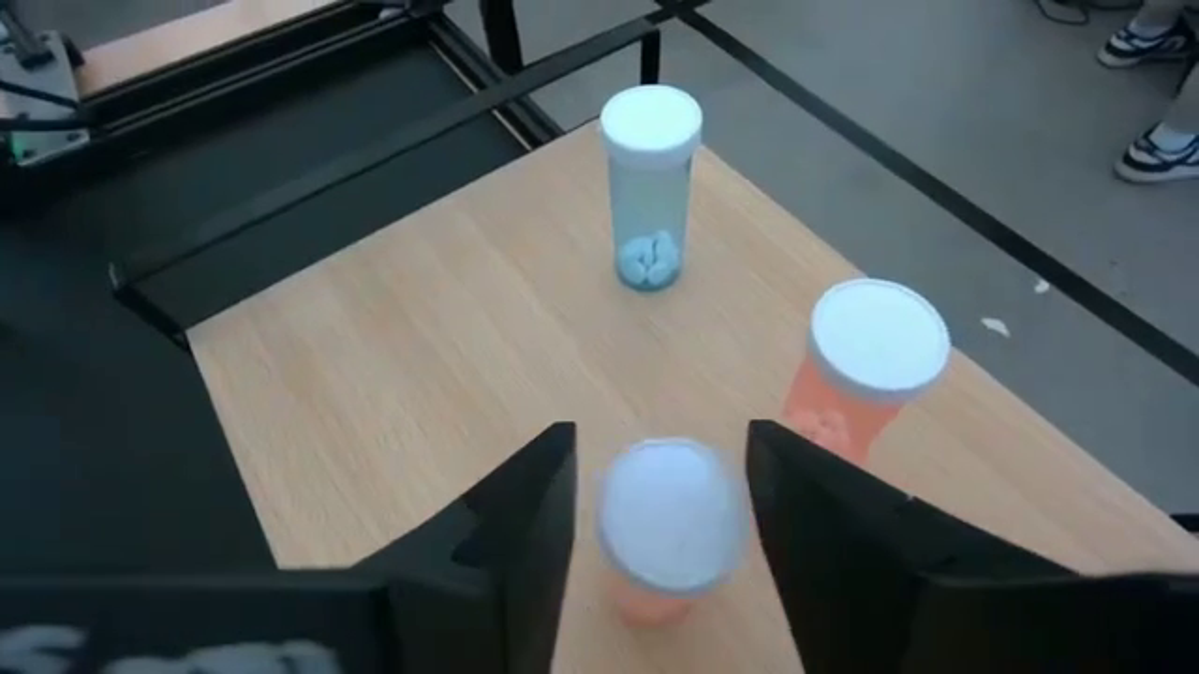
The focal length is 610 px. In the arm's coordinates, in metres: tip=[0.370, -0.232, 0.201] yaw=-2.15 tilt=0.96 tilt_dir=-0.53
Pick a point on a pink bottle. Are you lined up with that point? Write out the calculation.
Pink bottle: at (660, 525)
Going straight down, the gripper lands at: (661, 442)
Error right in the image ≈ -0.001 m
Error up in the image ≈ -0.015 m
Image right, in the arm's axes = (cos(yaw), sin(yaw)) = (cos(-2.15), sin(-2.15)) = (-0.547, -0.837)
Image up, in the arm's axes = (-sin(yaw), cos(yaw)) = (0.837, -0.547)
Move = error right * image right + error up * image up = -0.001 * (-0.547, -0.837) + (-0.015) * (0.837, -0.547) = (-0.012, 0.009) m
Goal = tip + move = (0.370, -0.232) + (-0.012, 0.009) = (0.358, -0.223) m
Length of the move = sqrt((-0.012)^2 + 0.009^2) = 0.015 m
Lined up (within 0.02 m)? 0.015 < 0.02, so yes
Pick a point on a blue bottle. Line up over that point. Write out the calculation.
Blue bottle: at (652, 188)
Going straight down, the gripper lands at: (661, 442)
Error right in the image ≈ 0.002 m
Error up in the image ≈ 0.080 m
Image right, in the arm's axes = (cos(yaw), sin(yaw)) = (cos(-2.15), sin(-2.15)) = (-0.547, -0.837)
Image up, in the arm's axes = (-sin(yaw), cos(yaw)) = (0.837, -0.547)
Move = error right * image right + error up * image up = 0.002 * (-0.547, -0.837) + 0.080 * (0.837, -0.547) = (0.066, -0.045) m
Goal = tip + move = (0.370, -0.232) + (0.066, -0.045) = (0.436, -0.277) m
Length of the move = sqrt(0.066^2 + (-0.045)^2) = 0.080 m
Lined up to begin with (within 0.02 m)? 0.080 >= 0.02, so no
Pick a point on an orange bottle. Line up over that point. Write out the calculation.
Orange bottle: at (866, 382)
Going straight down, the gripper lands at: (661, 442)
Error right in the image ≈ 0.040 m
Error up in the image ≈ 0.012 m
Image right, in the arm's axes = (cos(yaw), sin(yaw)) = (cos(-2.15), sin(-2.15)) = (-0.547, -0.837)
Image up, in the arm's axes = (-sin(yaw), cos(yaw)) = (0.837, -0.547)
Move = error right * image right + error up * image up = 0.040 * (-0.547, -0.837) + 0.012 * (0.837, -0.547) = (-0.012, -0.040) m
Goal = tip + move = (0.370, -0.232) + (-0.012, -0.040) = (0.358, -0.272) m
Length of the move = sqrt((-0.012)^2 + (-0.040)^2) = 0.042 m
Lined up to begin with (within 0.02 m)? 0.042 >= 0.02, so no
